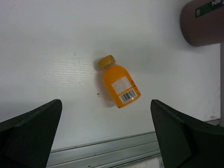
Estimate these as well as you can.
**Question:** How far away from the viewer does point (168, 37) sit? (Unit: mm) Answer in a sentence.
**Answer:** The estimated depth of point (168, 37) from the camera is 464 millimeters.

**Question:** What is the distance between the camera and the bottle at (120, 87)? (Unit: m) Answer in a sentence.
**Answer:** Along the camera's viewing axis, the bottle at (120, 87) is 0.313 meters out.

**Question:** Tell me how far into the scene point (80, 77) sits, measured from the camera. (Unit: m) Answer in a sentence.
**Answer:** From the lens, point (80, 77) is about 0.338 meters away.

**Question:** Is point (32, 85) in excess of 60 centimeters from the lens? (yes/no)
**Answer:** no

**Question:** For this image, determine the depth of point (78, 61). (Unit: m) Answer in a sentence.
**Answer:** Point (78, 61) sits 0.335 meters from the camera.

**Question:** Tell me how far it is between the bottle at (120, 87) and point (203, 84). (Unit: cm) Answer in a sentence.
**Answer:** Between the bottle at (120, 87) and point (203, 84), the distance is 39.4 centimeters.

